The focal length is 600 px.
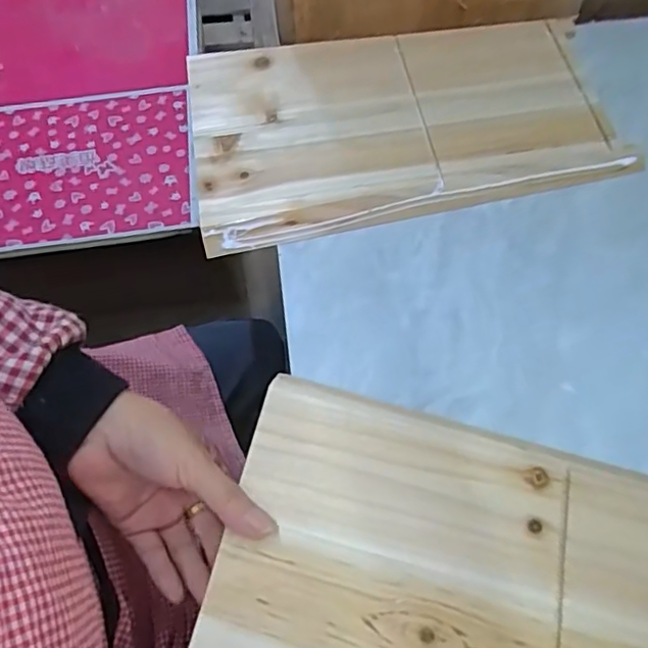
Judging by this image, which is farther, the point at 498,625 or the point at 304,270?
the point at 304,270

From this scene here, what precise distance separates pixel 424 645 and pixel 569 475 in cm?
13.9

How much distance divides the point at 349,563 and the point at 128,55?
3.169 ft

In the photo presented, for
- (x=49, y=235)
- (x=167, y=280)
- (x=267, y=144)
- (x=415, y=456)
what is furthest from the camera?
(x=167, y=280)

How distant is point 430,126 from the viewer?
1.723 feet

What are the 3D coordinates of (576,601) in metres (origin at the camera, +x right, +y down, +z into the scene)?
(0.146, 0.161, 0.352)

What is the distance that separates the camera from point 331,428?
1.311ft

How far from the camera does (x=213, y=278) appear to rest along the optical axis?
129.4cm

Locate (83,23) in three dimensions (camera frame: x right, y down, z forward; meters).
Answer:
(-0.421, -0.525, 1.041)

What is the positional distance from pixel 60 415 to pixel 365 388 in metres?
0.20

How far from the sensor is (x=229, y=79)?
1.826 ft

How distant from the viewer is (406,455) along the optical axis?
392mm

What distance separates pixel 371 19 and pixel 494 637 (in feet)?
1.75

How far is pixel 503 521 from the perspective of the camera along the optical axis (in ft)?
1.22

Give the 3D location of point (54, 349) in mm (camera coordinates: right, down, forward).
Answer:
(-157, 15, 348)

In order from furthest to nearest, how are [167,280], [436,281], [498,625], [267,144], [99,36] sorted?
1. [167,280]
2. [99,36]
3. [267,144]
4. [436,281]
5. [498,625]

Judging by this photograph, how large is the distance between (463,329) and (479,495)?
0.413 feet

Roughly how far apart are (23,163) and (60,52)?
10.37 inches

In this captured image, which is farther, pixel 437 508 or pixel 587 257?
pixel 587 257

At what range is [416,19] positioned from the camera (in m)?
0.59

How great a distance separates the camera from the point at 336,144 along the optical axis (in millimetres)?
521

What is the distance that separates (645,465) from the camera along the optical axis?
1.321ft

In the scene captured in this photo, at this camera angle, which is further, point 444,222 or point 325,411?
point 444,222
